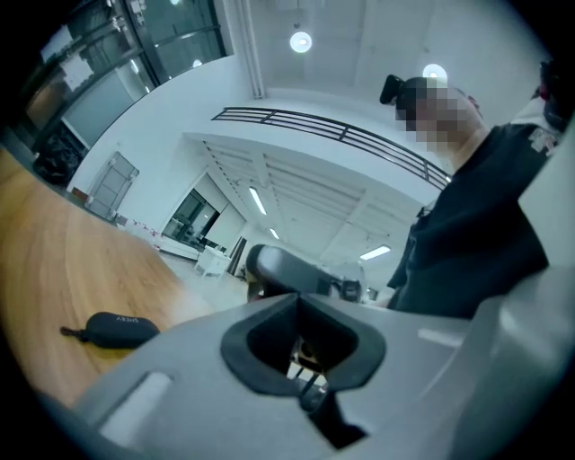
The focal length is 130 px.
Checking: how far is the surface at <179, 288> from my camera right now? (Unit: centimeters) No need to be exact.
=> It's about 45 cm away.
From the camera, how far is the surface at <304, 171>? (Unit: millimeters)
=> 2095 mm or so.
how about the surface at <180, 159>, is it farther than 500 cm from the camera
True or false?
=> false
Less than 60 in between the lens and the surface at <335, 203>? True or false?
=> false
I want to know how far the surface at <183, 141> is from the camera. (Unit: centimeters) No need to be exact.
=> It's roughly 212 cm from the lens.
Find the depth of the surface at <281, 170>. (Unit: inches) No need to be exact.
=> Depth: 91 in.
